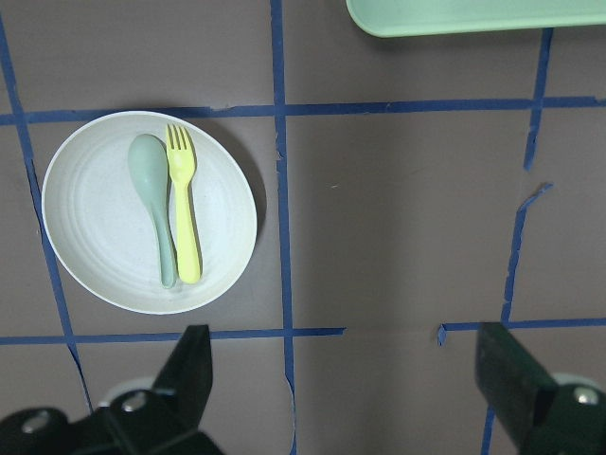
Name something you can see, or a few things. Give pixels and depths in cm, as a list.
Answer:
- plate [94,222]: 43.6 cm

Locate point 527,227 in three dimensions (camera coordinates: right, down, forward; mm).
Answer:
(221, 2, 451)

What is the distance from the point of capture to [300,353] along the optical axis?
495 millimetres

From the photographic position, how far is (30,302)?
0.468 metres

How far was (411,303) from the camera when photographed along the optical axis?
477mm

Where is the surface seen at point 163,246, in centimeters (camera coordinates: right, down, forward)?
(-14.5, 2.1, 43.7)

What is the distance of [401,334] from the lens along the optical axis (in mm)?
489

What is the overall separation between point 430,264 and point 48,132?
1.291 ft

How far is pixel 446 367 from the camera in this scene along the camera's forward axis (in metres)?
0.505

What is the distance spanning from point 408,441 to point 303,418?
5.25 inches

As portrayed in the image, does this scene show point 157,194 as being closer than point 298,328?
Yes

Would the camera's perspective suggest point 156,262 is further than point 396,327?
No

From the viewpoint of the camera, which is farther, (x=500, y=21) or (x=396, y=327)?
(x=396, y=327)

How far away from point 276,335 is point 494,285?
241mm

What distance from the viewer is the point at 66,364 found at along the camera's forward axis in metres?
0.493

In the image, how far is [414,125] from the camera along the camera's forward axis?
41.5cm

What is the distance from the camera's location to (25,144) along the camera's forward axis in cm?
41.4

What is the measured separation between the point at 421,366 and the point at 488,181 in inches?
8.67
